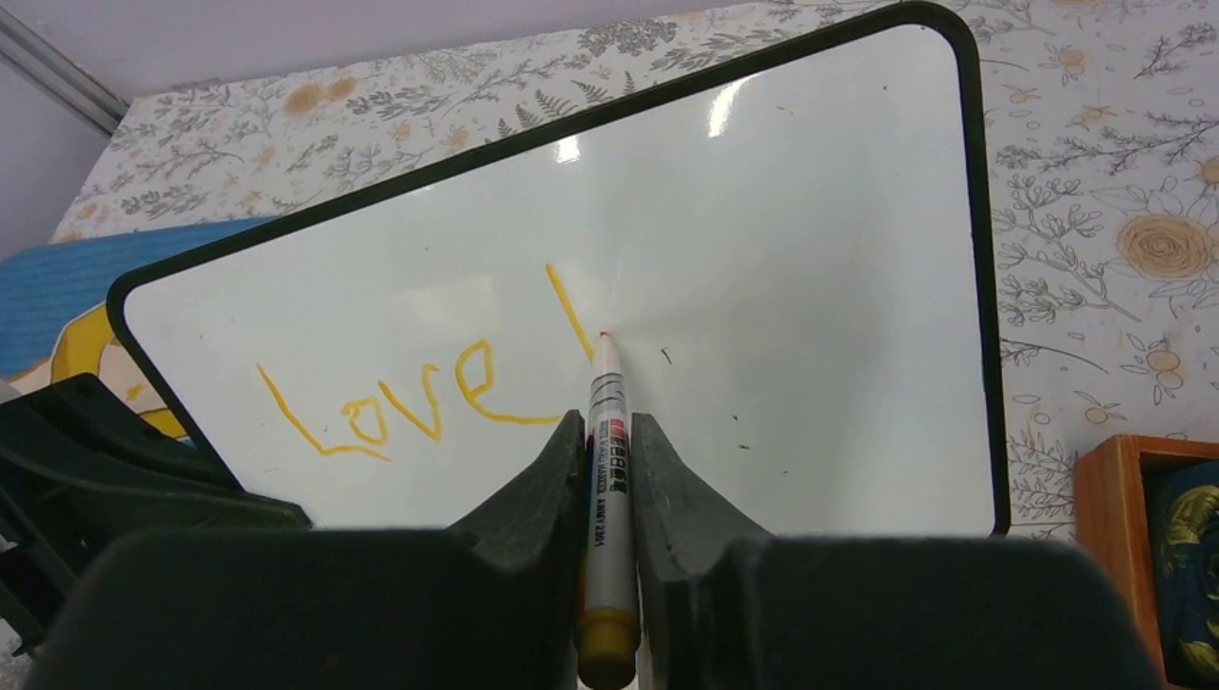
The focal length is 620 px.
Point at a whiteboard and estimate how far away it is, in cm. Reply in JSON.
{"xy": [738, 212], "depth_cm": 19.3}
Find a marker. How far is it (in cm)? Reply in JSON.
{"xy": [607, 626], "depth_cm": 8.2}
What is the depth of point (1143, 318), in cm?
30.2
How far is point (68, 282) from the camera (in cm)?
52.8
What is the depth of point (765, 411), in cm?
22.5
